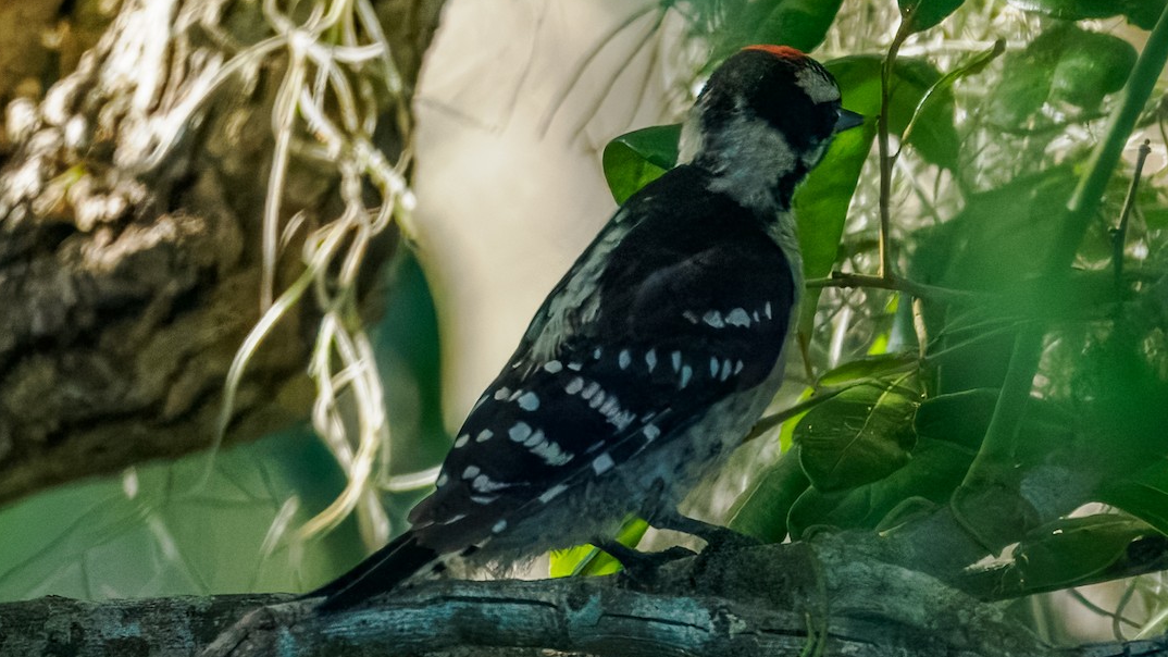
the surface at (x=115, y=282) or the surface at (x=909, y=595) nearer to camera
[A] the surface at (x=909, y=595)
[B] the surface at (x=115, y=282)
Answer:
A
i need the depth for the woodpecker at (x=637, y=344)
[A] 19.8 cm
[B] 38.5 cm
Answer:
B
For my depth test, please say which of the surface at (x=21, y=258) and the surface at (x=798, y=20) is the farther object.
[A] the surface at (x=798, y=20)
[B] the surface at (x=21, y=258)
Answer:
B
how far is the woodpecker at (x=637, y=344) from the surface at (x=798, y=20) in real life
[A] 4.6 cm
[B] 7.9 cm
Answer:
B
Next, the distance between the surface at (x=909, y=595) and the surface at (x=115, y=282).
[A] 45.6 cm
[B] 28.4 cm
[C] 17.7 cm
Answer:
B
